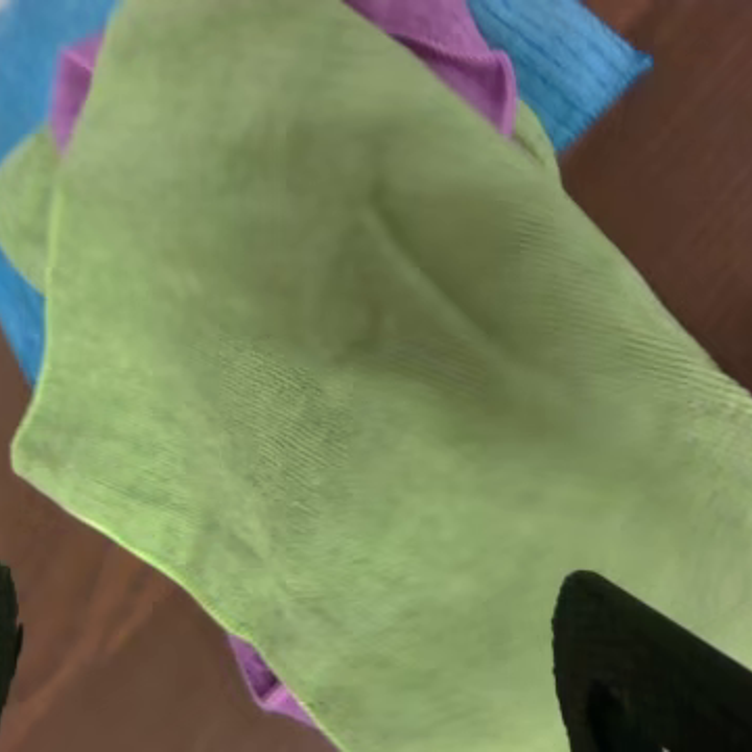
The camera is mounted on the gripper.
(1) how far to strafe and how far to raise or lower to aim at the blue cloth at (575, 63)
I need it in cm. Reply in plain English.
Solution: Aligning the claw with the blue cloth at (575, 63) in the gripper's frame takes 11.9 centimeters right and 7.2 centimeters up.
(2) gripper pushed 30 centimeters where it points... still short of the lime-green cloth at (385, 414)?
Solution: no
(3) Forward gap along the gripper's pointing direction between gripper tips and the blue cloth at (575, 63) in cm? Reply in plain English.
Solution: The axial distance from the jaws to the blue cloth at (575, 63) is 23.2 centimeters.
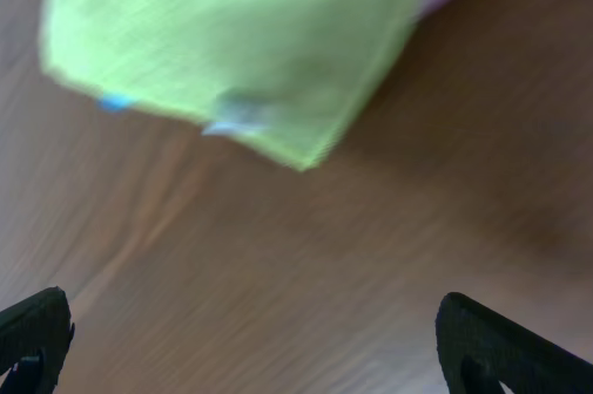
(4) how far to strafe and how far to raise or lower to aim at the lime-green cloth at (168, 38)
I need it in cm. Reply in plain English.
Solution: Aligning the claw with the lime-green cloth in the gripper's frame takes 3.5 centimeters left and 5.9 centimeters up.
(5) Forward gap along the gripper's pointing direction between gripper tips and the lime-green cloth in cm? Reply in plain English.
Solution: The axial distance from the jaws to the lime-green cloth is 10.1 centimeters.
